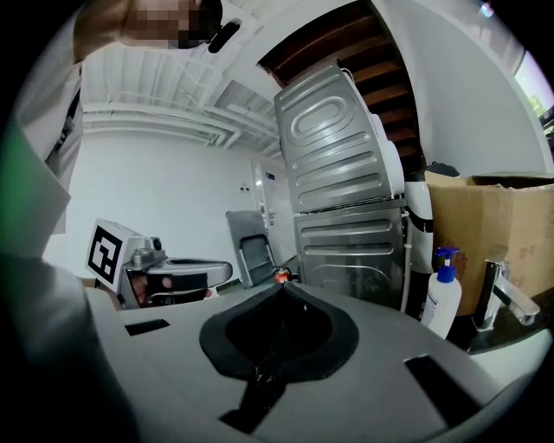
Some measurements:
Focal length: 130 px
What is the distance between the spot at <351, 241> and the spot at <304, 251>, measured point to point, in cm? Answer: about 25.0 cm
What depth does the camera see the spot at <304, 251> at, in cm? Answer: about 66.5 cm
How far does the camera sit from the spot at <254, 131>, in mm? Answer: about 1881 mm
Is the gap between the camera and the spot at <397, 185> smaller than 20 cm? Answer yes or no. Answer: no
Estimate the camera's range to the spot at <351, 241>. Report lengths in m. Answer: about 0.502 m
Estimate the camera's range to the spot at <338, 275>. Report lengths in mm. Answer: about 548 mm
